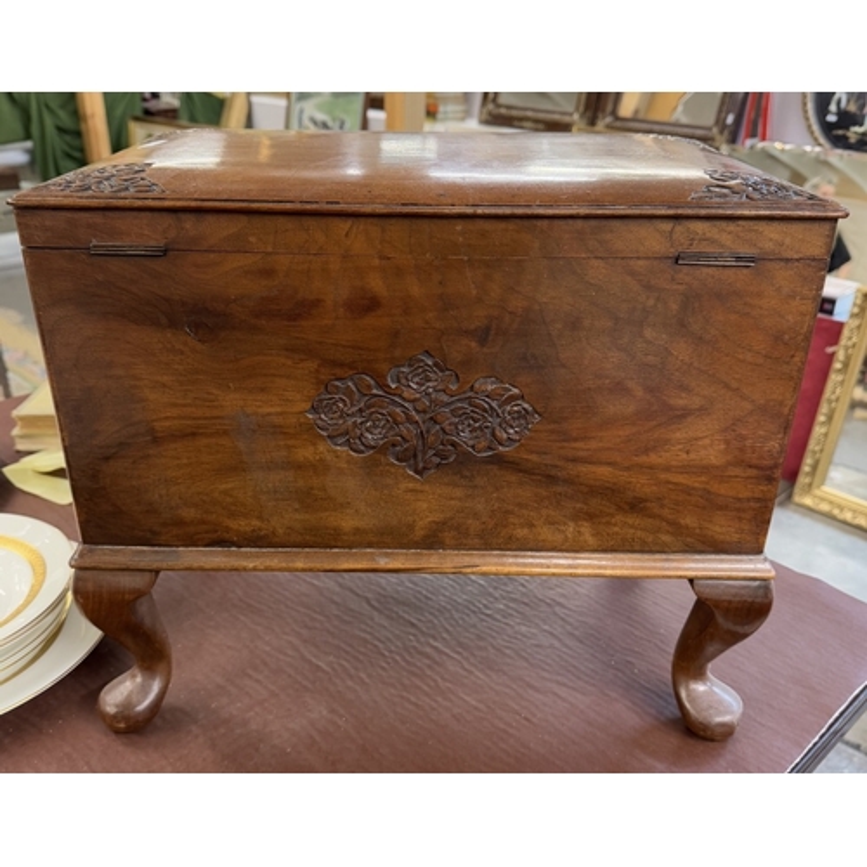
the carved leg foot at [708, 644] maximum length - 0.098 metres
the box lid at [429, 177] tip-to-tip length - 0.465 metres
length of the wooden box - 0.426 metres
